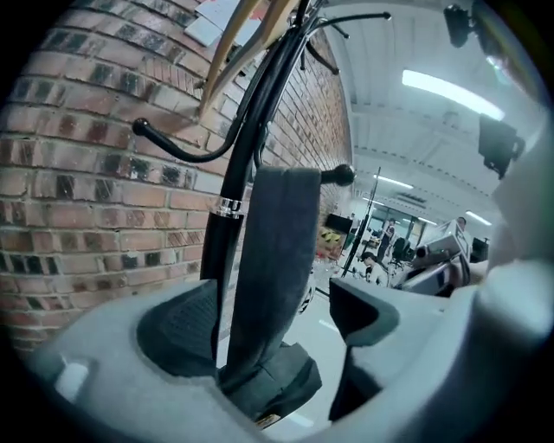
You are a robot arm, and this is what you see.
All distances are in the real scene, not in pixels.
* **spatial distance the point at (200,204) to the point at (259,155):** 30.1 cm
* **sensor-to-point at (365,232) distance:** 129.5 cm
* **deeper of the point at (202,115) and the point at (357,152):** the point at (357,152)
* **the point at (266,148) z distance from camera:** 50.5 cm
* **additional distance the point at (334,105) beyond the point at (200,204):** 59.0 cm
